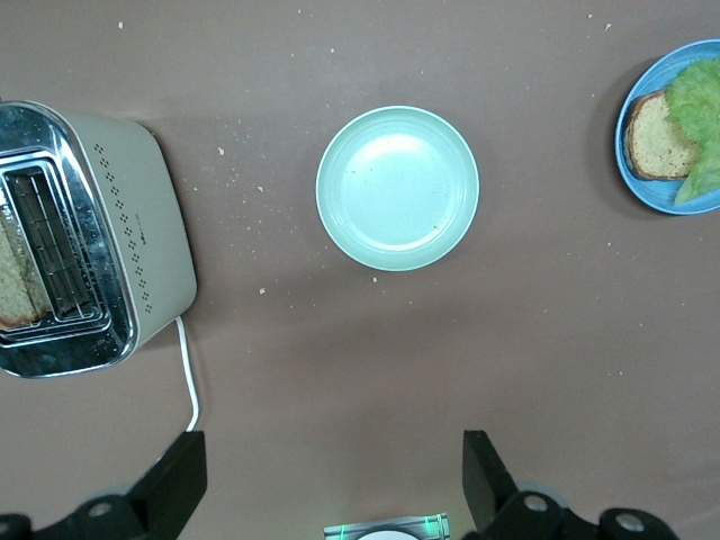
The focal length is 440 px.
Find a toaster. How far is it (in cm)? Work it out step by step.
Location: (98, 272)
Edges: (98, 116), (98, 367)
Apparent size = 367 − 116 = 251 px
Actual size ≈ 24.4 cm
Depth = focal length × actual size / apparent size = 440 × 24.4 / 251 = 42.8 cm
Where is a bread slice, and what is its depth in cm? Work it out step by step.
Location: (658, 151)
Edges: (632, 104), (677, 178)
Apparent size = √((677 − 632)² + (178 − 104)²) = 87 px
Actual size ≈ 10.8 cm
Depth = focal length × actual size / apparent size = 440 × 10.8 / 87 = 54.6 cm
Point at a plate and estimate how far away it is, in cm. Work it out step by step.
Location: (398, 177)
Edges: (397, 106), (397, 270)
Apparent size = 270 − 106 = 164 px
Actual size ≈ 19.9 cm
Depth = focal length × actual size / apparent size = 440 × 19.9 / 164 = 53.4 cm
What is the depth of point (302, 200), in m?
0.556
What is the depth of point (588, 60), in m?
0.517
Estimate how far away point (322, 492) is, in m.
0.664
